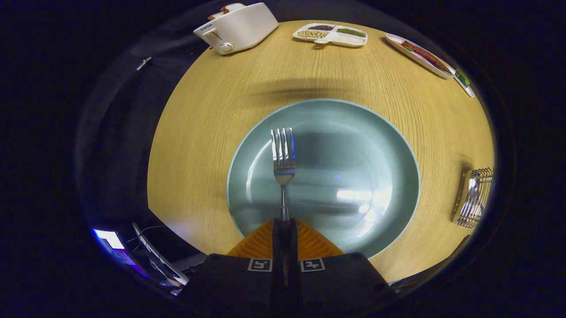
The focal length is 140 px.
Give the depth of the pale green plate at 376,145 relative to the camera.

13.9 cm

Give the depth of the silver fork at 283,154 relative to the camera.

15.7 cm

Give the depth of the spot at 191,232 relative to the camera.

20.8 cm

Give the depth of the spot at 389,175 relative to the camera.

13.2 cm

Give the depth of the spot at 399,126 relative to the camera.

13.6 cm

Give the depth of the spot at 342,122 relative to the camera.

15.0 cm

